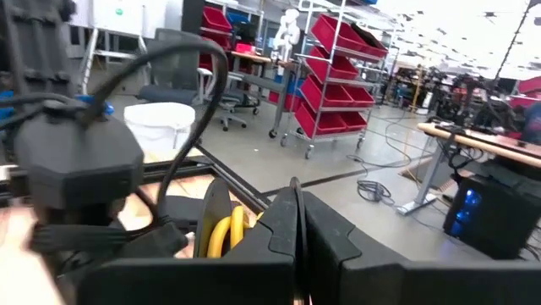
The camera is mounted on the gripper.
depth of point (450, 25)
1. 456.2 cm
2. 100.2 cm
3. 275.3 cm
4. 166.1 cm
1.
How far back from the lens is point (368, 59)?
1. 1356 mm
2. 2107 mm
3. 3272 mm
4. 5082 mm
3.
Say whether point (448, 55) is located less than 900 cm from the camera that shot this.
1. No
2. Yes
2.
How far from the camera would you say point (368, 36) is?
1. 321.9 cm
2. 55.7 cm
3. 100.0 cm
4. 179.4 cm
1.
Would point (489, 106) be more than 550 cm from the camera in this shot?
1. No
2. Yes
1.
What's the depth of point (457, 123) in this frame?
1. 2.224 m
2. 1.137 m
1.
